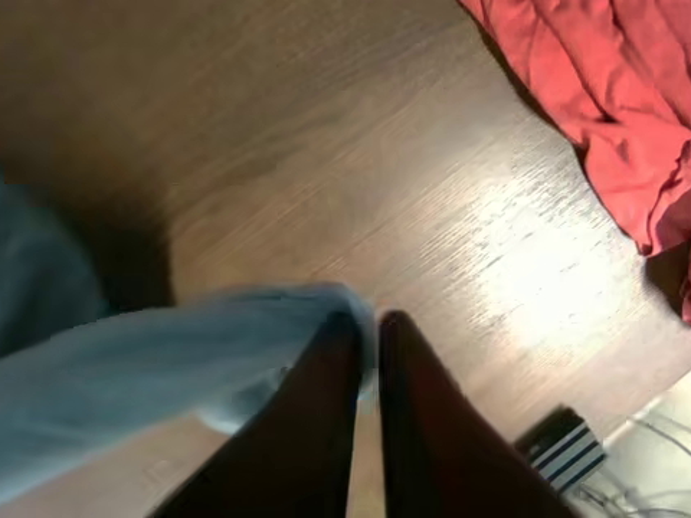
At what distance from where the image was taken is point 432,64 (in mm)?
296

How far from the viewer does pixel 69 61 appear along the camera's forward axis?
261mm

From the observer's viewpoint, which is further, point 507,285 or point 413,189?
point 507,285

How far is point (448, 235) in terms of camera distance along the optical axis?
1.093 ft

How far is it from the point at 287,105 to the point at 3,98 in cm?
15.3

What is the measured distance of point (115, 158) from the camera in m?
0.279

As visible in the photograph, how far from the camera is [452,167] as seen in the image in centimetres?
31.9

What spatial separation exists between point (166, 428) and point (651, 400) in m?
0.422

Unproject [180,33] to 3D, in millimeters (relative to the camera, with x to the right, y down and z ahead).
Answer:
(-93, -127, 267)

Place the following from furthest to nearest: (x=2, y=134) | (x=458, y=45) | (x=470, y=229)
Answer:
(x=470, y=229) > (x=458, y=45) > (x=2, y=134)

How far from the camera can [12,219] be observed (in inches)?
10.86

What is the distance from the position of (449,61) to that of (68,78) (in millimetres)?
225

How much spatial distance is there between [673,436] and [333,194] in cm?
41.7

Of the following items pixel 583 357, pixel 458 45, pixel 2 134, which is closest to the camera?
pixel 2 134

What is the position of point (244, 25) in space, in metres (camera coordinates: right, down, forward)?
(-0.058, -0.135, 0.271)

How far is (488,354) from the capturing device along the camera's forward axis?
0.370m

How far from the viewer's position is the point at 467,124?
31.2cm

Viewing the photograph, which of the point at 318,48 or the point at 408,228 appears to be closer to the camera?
the point at 318,48

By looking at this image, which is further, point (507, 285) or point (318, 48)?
point (507, 285)

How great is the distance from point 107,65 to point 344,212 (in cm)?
16.1

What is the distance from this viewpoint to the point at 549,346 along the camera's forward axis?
0.380 m

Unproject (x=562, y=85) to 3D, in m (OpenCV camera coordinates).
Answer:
(0.145, -0.116, 0.304)

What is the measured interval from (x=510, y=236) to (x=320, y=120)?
16.3 centimetres
